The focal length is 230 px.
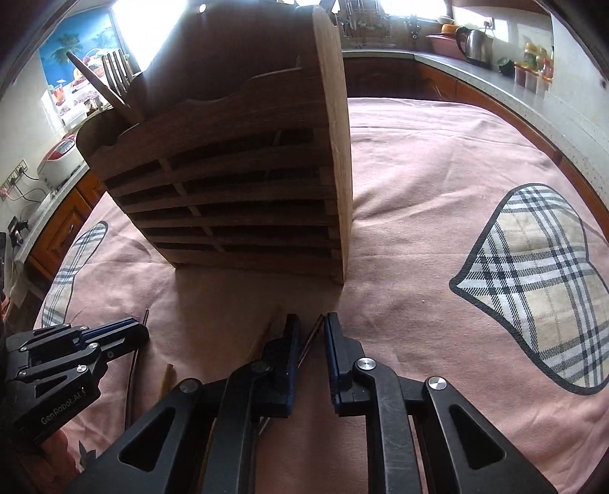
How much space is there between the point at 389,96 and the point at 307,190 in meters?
1.161

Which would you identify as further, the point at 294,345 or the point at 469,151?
the point at 469,151

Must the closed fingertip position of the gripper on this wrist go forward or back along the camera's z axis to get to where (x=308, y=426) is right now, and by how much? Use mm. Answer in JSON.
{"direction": "back", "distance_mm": 37}

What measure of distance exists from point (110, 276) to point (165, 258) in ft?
0.312

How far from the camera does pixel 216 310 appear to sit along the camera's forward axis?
0.457ft

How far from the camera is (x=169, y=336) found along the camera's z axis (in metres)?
0.132

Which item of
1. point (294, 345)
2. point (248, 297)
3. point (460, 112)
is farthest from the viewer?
point (460, 112)

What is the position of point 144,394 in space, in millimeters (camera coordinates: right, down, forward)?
(-110, 89, 108)

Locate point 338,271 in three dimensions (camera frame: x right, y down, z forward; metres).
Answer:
(0.016, 0.006, 0.129)

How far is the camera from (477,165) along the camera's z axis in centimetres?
18.3

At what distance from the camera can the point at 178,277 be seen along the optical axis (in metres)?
0.162

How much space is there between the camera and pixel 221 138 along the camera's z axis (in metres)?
0.071

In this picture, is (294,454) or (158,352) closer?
(294,454)

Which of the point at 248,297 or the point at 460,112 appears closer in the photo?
the point at 248,297

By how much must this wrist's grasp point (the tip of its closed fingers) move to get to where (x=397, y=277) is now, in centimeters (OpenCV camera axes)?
(5.2, -2.7, 0.4)

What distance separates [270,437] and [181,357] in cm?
7.4

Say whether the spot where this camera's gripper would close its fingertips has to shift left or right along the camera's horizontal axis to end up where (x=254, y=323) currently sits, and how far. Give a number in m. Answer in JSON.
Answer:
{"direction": "left", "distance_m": 0.033}

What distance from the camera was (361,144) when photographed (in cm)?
22.9

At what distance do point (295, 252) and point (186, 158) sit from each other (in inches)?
2.81

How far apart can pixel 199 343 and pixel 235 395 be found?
0.078m

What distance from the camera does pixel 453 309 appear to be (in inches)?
4.48

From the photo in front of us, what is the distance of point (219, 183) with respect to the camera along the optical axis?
0.090 metres

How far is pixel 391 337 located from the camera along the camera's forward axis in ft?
0.372

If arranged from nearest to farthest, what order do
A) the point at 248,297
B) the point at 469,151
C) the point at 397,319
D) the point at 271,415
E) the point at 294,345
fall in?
the point at 271,415, the point at 294,345, the point at 397,319, the point at 248,297, the point at 469,151

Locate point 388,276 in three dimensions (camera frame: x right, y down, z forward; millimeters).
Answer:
(47, 9, 136)

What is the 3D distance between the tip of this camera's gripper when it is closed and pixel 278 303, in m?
0.024

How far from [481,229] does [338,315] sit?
125 millimetres
